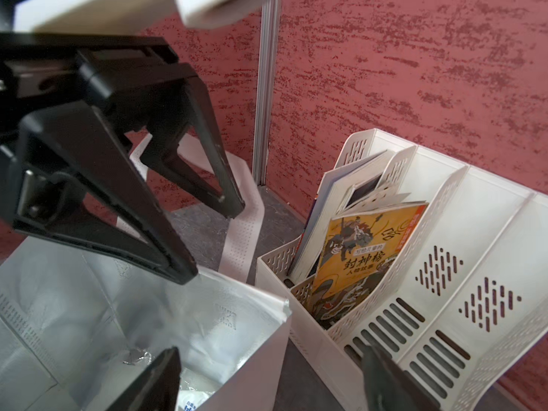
### Which direction, right or left, would a camera pan that heads toward the white perforated basket at x=505, y=254?
Right

### If this image were displayed mirrored, would the yellow book show up on the left or right half?
Left

### Pushing the white perforated basket at x=505, y=254 from its right side in the image, would it travel toward the middle or the edge of the photo?
The middle

### To bring the yellow book to the middle of the view, should the viewport pan left or right?
Right

